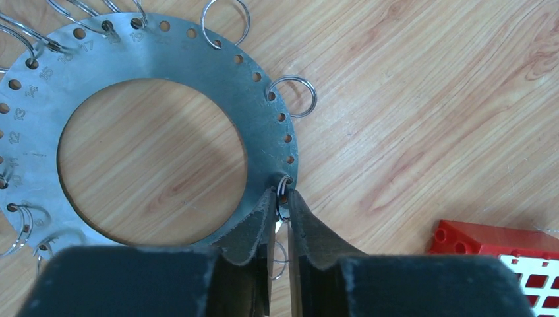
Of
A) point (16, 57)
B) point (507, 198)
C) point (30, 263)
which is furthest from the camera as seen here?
point (507, 198)

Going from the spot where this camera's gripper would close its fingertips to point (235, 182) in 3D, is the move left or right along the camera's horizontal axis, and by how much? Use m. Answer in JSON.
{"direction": "left", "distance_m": 0.025}

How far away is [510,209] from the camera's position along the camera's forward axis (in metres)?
0.198

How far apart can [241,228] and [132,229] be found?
8.5 cm

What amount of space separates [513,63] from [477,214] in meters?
0.098

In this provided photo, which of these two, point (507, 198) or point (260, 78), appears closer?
point (260, 78)

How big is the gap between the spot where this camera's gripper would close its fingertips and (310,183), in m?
0.020

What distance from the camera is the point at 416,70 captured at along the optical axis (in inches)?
6.16

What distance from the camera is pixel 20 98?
12.0 centimetres

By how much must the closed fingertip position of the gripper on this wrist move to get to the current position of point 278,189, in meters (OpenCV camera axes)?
(-0.002, -0.002, 0.002)

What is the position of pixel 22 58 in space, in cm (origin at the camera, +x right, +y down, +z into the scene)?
(-10.9, -4.2, 11.7)

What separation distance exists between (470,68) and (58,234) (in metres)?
0.237

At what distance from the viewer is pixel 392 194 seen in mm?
174

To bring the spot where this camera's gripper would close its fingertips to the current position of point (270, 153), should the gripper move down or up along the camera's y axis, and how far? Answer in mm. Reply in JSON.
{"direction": "up", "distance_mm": 21}

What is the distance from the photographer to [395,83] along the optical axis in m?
0.156

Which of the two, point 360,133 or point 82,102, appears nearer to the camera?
point 82,102

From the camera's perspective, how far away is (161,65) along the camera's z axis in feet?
0.421

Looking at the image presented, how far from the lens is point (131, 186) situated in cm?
14.1

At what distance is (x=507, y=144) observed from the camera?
183mm

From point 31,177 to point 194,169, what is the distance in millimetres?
72

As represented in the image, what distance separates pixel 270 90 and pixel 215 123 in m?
0.032

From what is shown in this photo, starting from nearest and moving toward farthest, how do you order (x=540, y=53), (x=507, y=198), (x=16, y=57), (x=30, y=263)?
(x=16, y=57), (x=30, y=263), (x=540, y=53), (x=507, y=198)

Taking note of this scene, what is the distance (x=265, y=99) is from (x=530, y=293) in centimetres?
20.0

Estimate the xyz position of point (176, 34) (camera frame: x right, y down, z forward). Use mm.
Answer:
(-48, -56, 126)

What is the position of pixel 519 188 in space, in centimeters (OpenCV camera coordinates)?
(16.3, 1.9, 19.5)

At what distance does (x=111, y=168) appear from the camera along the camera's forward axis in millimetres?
137

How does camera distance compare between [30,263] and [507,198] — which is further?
[507,198]
